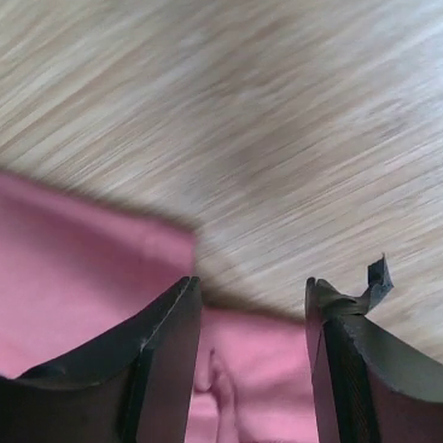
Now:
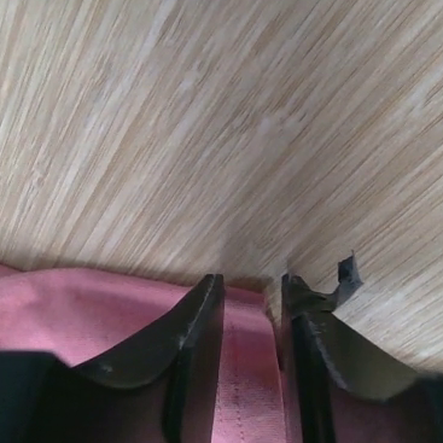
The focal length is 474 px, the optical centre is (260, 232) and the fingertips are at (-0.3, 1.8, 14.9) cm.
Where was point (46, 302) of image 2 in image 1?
out of view
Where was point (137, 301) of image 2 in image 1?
[71, 216]
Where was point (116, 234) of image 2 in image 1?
[66, 151]
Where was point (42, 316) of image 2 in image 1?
out of view
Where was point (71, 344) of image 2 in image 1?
out of view
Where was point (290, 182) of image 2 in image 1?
[247, 148]
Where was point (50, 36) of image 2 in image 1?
out of view
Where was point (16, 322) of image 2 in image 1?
out of view
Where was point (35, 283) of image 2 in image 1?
out of view
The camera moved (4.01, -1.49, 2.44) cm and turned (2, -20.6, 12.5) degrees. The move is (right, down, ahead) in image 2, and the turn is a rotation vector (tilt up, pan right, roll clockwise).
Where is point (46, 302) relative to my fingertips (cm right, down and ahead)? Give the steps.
Match in image 1: out of view, so can't triangulate
Depth by eye ≈ 17.3 cm
Right of the camera = (x - centre x) * depth / focal length = (46 - 260) * 17.3 / 474 = -7.8 cm
Down from the camera = (y - centre y) * depth / focal length = (302 - 232) * 17.3 / 474 = 2.6 cm
Offset = (right, down, depth) - fingertips = (-7.8, 2.6, 17.3) - (-0.3, 1.8, 14.9) = (-7.5, 0.8, 2.4) cm
Would closing now pinch that exact spot? no
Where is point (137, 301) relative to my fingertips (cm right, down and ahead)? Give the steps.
Match in image 1: (71, 216)
Lens distortion: small
Corrected for the turn = (71, 216) rotated by (-2, 20.6, -12.5) degrees = (252, 254)
Parallax in x = 252 - 137 = 115 px
Pixels from centre = 252 - 260 = -8 px
Depth = (focal length * move right - pixels from centre * move ahead) / parallax = (474 * 4.01 - (-8) * 2.44) / 115 = (1900.74 - (-19.52)) / 115 = 1920.26 / 115 = 16.7 cm
Right of the camera = (x - centre x) * depth / focal length = (137 - 260) * 16.7 / 474 = -4.3 cm
Down from the camera = (y - centre y) * depth / focal length = (301 - 232) * 16.7 / 474 = 2.4 cm
Offset = (right, down, depth) - fingertips = (-4.3, 2.4, 16.7) - (-0.3, 1.8, 14.9) = (-4.0, 0.6, 1.8) cm
Would closing now pinch that exact spot? maybe
